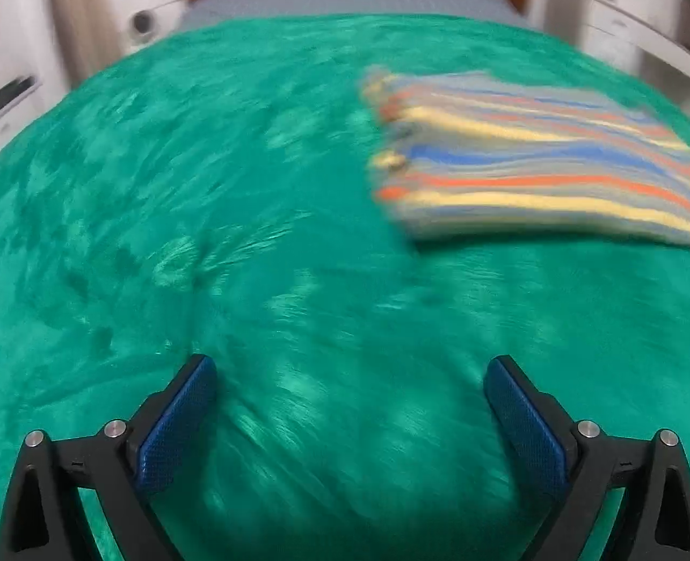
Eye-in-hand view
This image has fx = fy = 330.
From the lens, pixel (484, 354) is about 12.0 cm away.
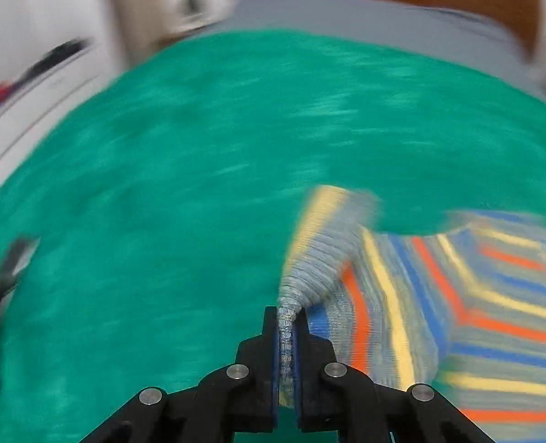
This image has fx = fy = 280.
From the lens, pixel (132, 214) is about 28.8 cm away.
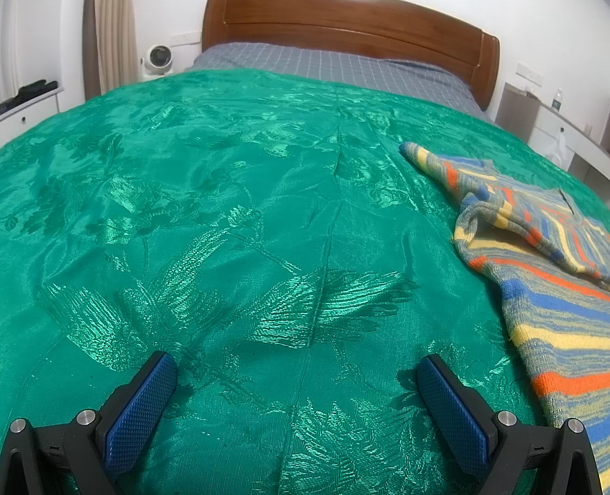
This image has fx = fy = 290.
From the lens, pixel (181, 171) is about 18.1 cm away.
